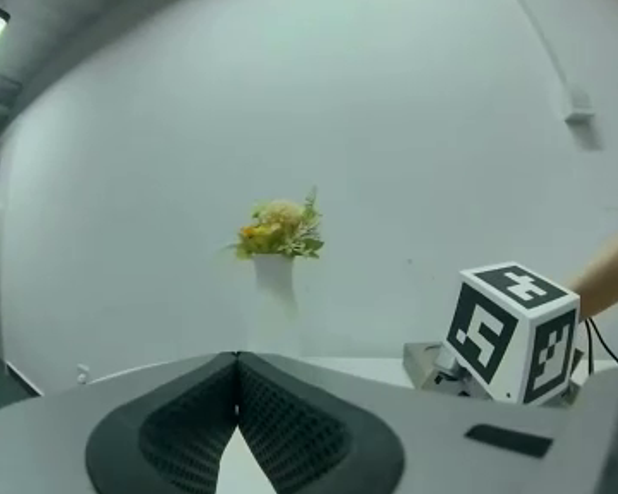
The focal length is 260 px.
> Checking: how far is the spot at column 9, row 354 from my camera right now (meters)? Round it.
approximately 1.08 meters
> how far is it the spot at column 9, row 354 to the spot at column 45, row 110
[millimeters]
approximately 1955 millimeters
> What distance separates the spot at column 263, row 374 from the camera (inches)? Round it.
approximately 4 inches
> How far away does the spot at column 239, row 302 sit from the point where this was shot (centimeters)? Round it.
approximately 69 centimeters
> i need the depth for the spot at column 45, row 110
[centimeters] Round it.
approximately 107 centimeters
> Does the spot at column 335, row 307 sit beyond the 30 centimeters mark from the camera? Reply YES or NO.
YES
